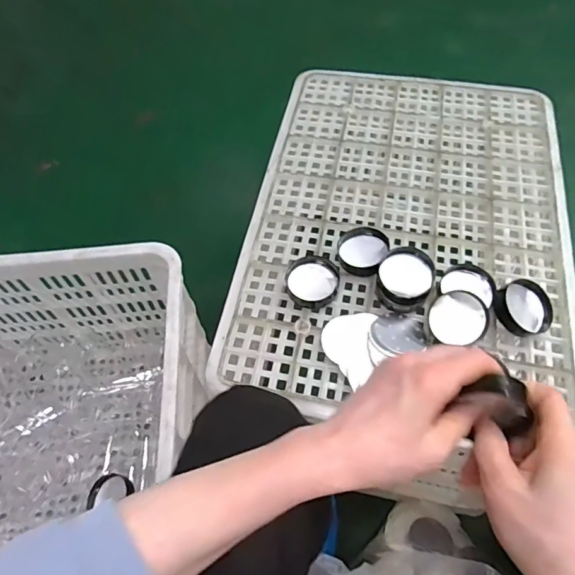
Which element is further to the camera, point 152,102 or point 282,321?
point 152,102

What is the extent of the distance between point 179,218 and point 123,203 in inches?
9.94

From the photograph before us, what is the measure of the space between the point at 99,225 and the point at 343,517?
1.753 m

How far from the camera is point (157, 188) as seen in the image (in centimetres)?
215.1

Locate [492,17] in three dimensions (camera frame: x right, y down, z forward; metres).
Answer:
(0.782, -1.033, 1.834)

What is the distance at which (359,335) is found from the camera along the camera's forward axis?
0.542 metres

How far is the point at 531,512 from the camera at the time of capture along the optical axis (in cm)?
30.8

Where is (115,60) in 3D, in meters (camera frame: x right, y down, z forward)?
(-0.676, -0.892, 1.882)

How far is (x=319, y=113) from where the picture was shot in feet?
2.476

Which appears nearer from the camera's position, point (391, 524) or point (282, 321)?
point (282, 321)

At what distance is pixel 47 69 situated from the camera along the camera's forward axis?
173.6cm

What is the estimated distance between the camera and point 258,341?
56.0 cm

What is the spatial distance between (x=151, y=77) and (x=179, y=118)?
18.7 centimetres

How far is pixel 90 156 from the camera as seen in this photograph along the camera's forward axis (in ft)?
6.238

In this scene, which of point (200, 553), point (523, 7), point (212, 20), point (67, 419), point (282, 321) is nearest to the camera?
point (200, 553)

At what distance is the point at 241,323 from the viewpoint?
1.876 feet

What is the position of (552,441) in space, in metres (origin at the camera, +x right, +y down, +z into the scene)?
(0.180, 0.105, 0.326)

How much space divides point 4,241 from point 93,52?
986mm

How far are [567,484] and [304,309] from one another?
1.071 ft

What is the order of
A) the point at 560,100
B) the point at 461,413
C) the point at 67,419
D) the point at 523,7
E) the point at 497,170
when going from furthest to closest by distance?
the point at 523,7 → the point at 560,100 → the point at 67,419 → the point at 497,170 → the point at 461,413

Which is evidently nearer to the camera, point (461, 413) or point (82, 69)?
point (461, 413)

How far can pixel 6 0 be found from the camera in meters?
1.670

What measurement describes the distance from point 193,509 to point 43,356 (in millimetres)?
702
